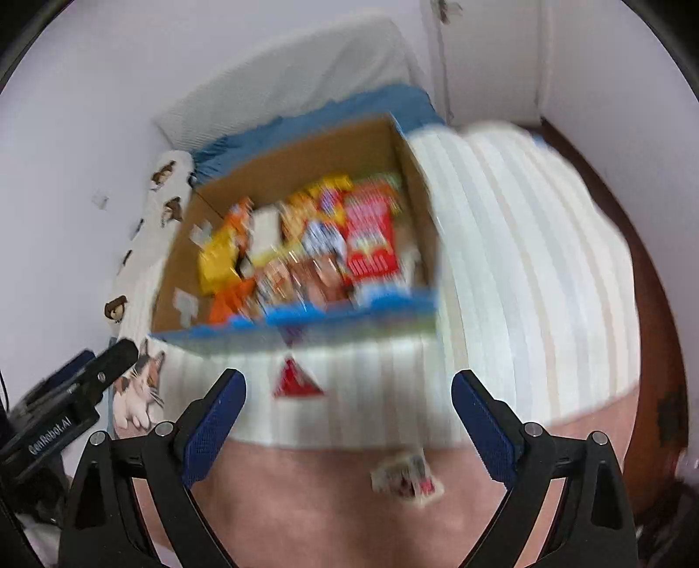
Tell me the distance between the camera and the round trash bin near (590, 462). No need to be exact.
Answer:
No round trash bin in view, so I can't say.
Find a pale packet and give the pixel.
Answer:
(406, 476)
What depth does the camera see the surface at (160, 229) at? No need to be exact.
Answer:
Maybe 906 millimetres.
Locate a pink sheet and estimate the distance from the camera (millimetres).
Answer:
(306, 503), 226 millimetres
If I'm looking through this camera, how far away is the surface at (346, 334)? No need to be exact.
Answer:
Maybe 244 millimetres.
